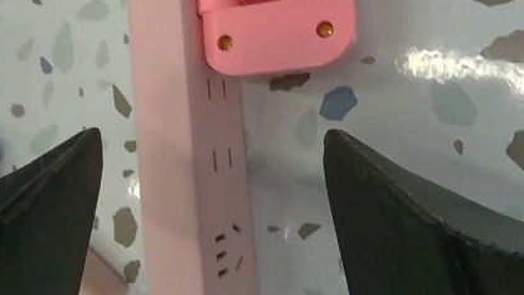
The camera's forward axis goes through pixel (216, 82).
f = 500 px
**Please state where the pink power strip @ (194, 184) is relative to the camera as three numbers (x, y, z) in centimetres, using axes x right, y down, z forward.**
[-0.8, 3.7, 17.7]

